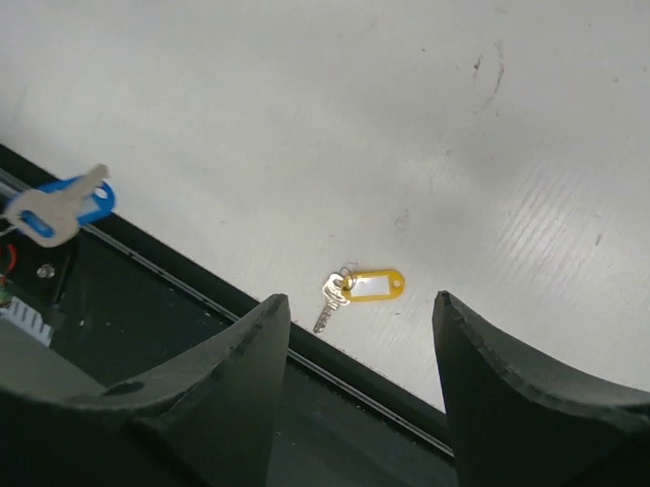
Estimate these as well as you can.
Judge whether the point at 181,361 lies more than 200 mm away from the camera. no
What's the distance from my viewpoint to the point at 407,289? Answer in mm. 322 mm
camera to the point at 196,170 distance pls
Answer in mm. 365 mm
